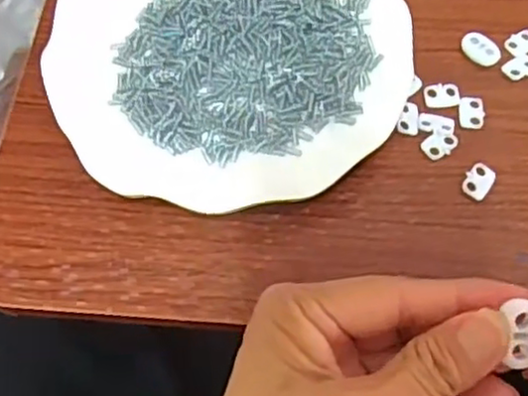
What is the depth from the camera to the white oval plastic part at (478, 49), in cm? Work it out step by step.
Opposite edges: (463, 36), (497, 63)
Actual span parallel to the image plane ≈ 2.4 cm
Span in the image = √((497 - 463)² + (63 - 36)²) = 43 px
Focal length ≈ 670 px
Depth = focal length × actual span / span in the image = 670 × 2.4 / 43 = 37.4 cm
